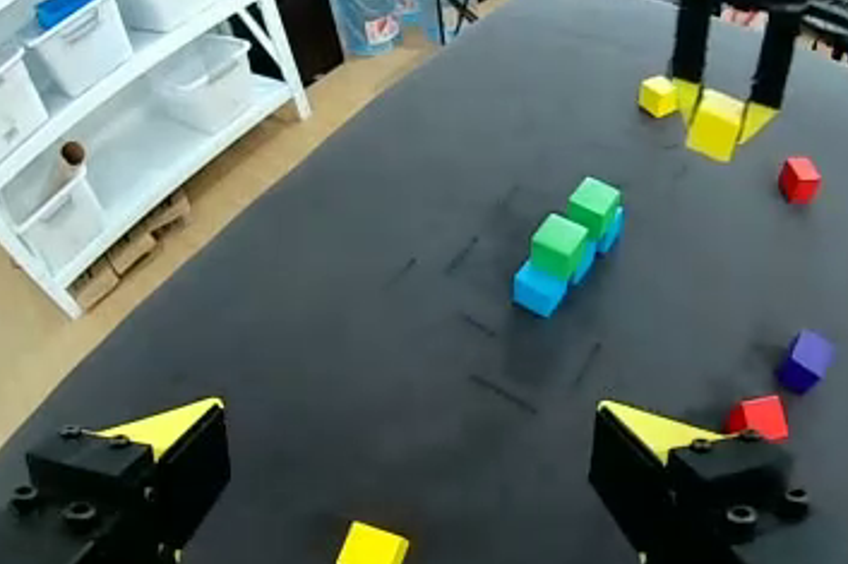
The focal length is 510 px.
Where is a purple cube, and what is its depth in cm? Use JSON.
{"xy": [808, 358], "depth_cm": 25.8}
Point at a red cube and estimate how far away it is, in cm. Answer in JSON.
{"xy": [798, 178], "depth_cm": 36.5}
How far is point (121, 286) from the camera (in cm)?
144.5
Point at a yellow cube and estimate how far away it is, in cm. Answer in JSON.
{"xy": [371, 555], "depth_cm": 23.9}
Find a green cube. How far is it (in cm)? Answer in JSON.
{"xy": [558, 243], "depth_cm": 33.0}
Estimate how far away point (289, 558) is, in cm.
26.4
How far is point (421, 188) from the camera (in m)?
0.471
